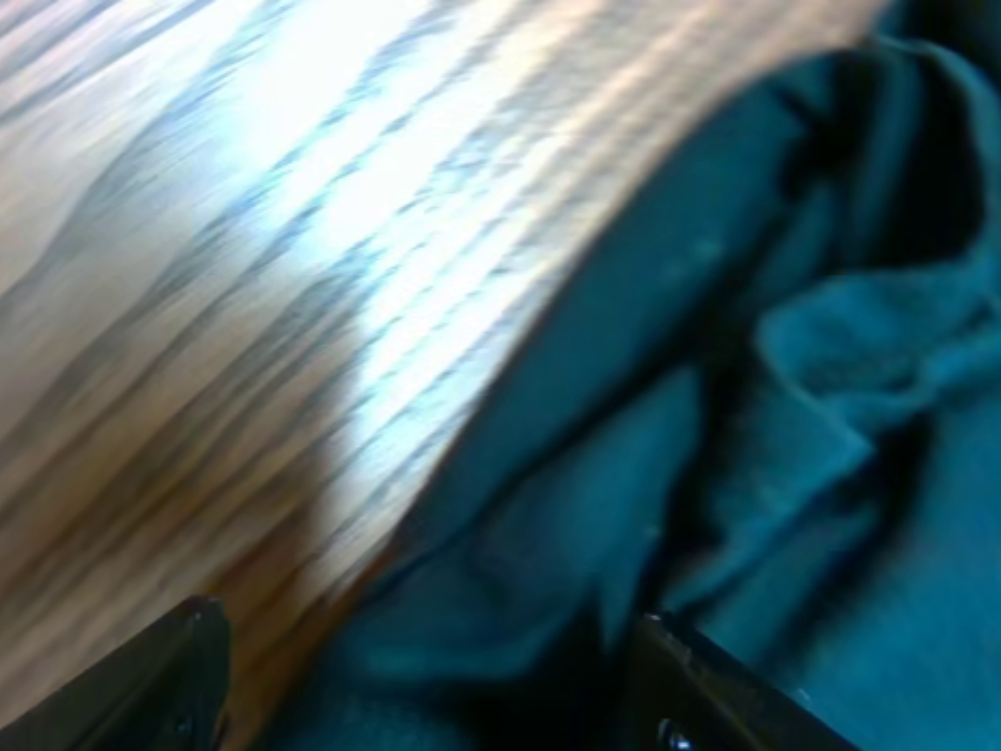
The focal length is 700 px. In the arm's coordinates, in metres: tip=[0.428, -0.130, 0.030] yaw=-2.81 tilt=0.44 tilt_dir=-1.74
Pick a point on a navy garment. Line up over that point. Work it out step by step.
Navy garment: pixel (788, 450)
Where the gripper would land: (385, 551)
Offset right in the picture ≈ 0.068 m
Offset up in the picture ≈ 0.022 m
Picture right, in the arm's axes = (cos(yaw), sin(yaw)) = (cos(-2.81), sin(-2.81)) = (-0.946, -0.326)
Picture up, in the arm's axes = (-sin(yaw), cos(yaw)) = (0.326, -0.946)
Move = offset right × picture right + offset up × picture up = 0.068 × (-0.946, -0.326) + 0.022 × (0.326, -0.946) = (-0.057, -0.043) m
Goal = tip + move = (0.428, -0.130) + (-0.057, -0.043) = (0.371, -0.173) m
Length of the move = √((-0.057)² + (-0.043)²) = 0.071 m
Lined up to begin with (within 0.02 m)? 0.071 ≥ 0.02, so no
